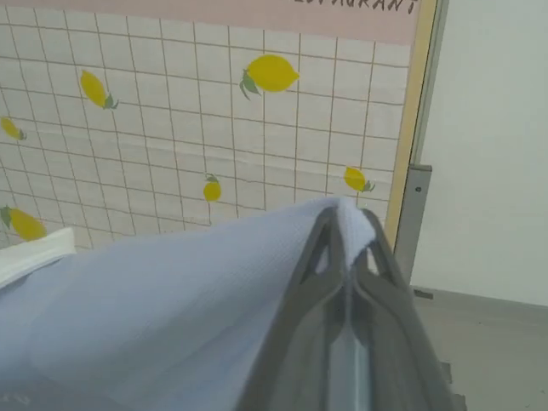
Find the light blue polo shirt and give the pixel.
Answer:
[128,318]

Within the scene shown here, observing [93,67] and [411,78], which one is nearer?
[411,78]

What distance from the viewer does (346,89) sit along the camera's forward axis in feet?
1.816

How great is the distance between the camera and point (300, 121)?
0.588 metres

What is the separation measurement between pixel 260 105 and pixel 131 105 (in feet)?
0.625

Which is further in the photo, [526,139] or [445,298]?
[445,298]

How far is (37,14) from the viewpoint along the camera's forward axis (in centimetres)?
59.6

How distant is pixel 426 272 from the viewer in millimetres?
817

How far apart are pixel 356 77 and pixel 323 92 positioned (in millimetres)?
49

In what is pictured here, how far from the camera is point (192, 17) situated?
0.554 meters

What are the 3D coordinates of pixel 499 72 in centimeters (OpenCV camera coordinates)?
(35.3, -20.8, 60.8)

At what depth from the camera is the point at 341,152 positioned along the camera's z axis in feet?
1.961

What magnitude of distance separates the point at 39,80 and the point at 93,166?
14.3 cm

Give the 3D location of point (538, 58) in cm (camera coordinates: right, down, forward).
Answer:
(40.6, -22.6, 58.5)

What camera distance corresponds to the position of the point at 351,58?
0.534 meters

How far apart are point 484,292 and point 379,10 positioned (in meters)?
0.607

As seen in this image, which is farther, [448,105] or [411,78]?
[448,105]

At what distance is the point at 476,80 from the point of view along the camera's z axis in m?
0.621
